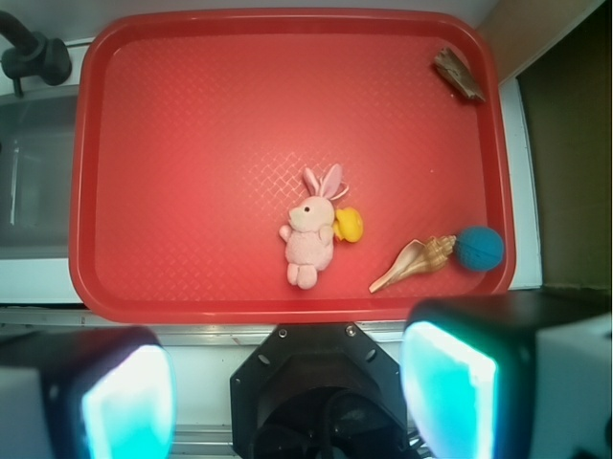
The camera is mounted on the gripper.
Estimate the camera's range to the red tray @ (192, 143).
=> roughly 0.327 meters
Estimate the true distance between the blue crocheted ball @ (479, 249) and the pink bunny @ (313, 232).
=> roughly 0.158 meters
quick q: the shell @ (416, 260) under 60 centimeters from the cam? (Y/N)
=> Y
